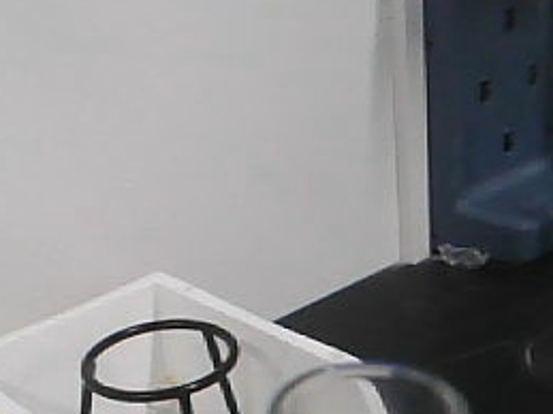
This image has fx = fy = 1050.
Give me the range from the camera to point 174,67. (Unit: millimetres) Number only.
740
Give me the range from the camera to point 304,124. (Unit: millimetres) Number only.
831
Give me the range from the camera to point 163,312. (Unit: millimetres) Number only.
674
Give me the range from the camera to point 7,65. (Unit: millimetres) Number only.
662
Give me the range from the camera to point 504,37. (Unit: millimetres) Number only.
923
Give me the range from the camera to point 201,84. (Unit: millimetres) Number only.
758
